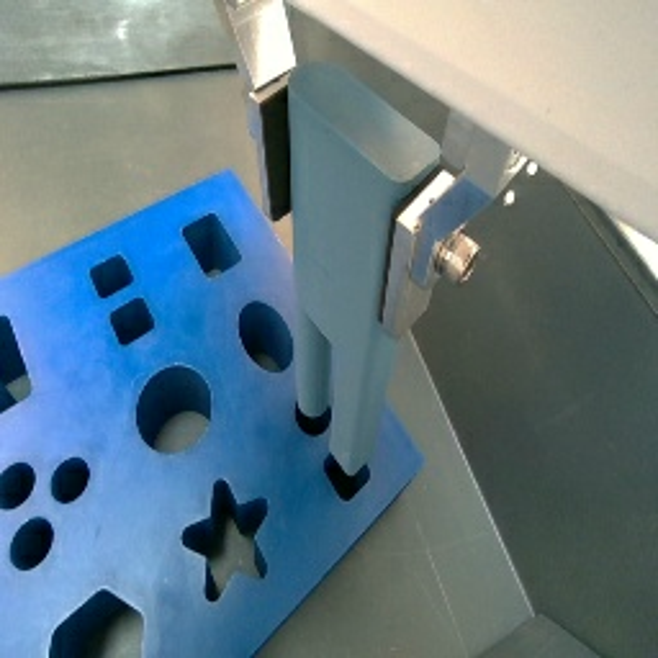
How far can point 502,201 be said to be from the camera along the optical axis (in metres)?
0.273

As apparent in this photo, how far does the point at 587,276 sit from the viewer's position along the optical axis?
22.8 cm

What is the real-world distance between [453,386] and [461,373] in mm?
11

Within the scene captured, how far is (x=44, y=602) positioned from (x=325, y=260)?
18.0 cm

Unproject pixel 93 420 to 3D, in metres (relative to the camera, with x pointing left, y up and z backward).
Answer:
(0.130, -0.039, -0.227)

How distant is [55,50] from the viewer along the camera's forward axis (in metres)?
0.406

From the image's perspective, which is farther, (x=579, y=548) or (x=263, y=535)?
(x=579, y=548)

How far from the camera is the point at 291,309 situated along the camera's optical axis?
0.916 ft

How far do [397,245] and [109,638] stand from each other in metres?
0.230

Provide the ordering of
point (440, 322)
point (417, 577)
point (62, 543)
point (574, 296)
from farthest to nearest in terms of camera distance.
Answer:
point (440, 322), point (417, 577), point (574, 296), point (62, 543)

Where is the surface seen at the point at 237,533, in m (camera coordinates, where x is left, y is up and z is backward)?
(0.054, -0.099, -0.257)

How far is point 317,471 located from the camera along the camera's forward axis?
0.767 feet

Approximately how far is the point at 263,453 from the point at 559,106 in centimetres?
20.2

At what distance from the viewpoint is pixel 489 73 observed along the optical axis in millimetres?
68

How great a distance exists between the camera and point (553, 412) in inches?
9.77

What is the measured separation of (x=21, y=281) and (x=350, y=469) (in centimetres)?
22.7

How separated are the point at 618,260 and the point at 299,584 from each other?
214 mm

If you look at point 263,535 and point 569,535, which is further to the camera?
point 569,535

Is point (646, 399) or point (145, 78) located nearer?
point (646, 399)

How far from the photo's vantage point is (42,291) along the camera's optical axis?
0.839 ft

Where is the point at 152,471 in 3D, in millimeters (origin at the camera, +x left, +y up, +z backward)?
(93, -59, -220)

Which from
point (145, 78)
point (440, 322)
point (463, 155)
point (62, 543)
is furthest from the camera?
point (145, 78)

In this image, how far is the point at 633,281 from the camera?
0.209 meters
